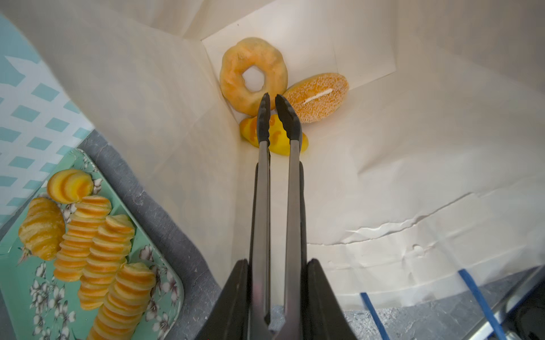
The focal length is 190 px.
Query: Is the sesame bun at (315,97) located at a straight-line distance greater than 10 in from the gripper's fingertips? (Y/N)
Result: N
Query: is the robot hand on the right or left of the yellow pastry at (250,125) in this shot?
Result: right
